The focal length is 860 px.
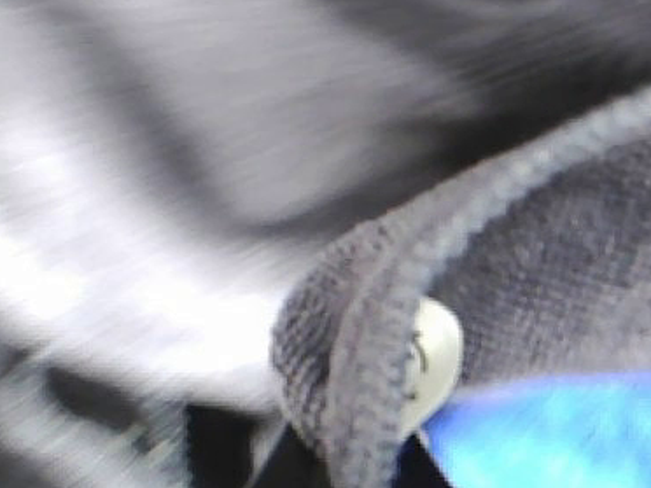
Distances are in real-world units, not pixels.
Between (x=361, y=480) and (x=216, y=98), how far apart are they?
73mm

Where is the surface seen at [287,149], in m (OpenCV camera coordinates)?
(-0.006, -0.016, 0.144)

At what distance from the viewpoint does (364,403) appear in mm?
99

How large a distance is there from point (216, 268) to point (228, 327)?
0.052 ft

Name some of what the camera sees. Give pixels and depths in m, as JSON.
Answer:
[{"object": "towel", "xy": [312, 114], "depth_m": 0.141}]

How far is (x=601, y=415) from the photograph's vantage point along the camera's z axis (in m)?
0.178

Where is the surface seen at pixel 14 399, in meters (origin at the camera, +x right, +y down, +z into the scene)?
(-0.072, 0.036, 0.203)

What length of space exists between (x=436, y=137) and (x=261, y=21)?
1.31 inches

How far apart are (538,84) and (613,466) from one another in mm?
94

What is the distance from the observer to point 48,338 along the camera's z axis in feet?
0.625

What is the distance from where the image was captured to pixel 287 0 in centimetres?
13.4

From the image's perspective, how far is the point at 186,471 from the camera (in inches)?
8.61

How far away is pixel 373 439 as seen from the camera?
10.0cm

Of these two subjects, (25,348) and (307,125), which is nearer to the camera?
(307,125)

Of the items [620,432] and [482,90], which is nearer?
[482,90]

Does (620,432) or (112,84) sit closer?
(112,84)

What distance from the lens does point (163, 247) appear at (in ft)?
0.533

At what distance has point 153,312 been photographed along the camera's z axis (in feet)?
0.572
